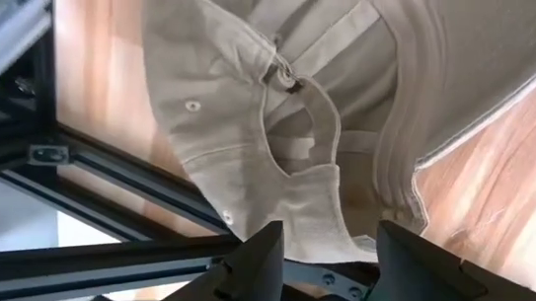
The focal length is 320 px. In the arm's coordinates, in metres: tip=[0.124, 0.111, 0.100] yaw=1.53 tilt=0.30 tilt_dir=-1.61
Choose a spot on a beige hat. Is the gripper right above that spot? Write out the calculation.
Beige hat: pixel (337, 65)
Where the gripper would land: (366, 155)
Gap right in the image ≈ -0.023 m
Gap up in the image ≈ 0.052 m
Image right, in the arm's axes = (cos(yaw), sin(yaw)) = (cos(1.53), sin(1.53)) = (0.041, 0.999)
Image up, in the arm's axes = (-sin(yaw), cos(yaw)) = (-0.999, 0.041)
Move = gap right · image right + gap up · image up = -0.023 · (0.041, 0.999) + 0.052 · (-0.999, 0.041) = (-0.053, -0.021) m
Goal = tip + move = (0.124, 0.111) + (-0.053, -0.021) = (0.071, 0.090) m
Length of the move = √((-0.053)² + (-0.021)²) = 0.057 m
Lined up (within 0.02 m)? 0.057 ≥ 0.02, so no
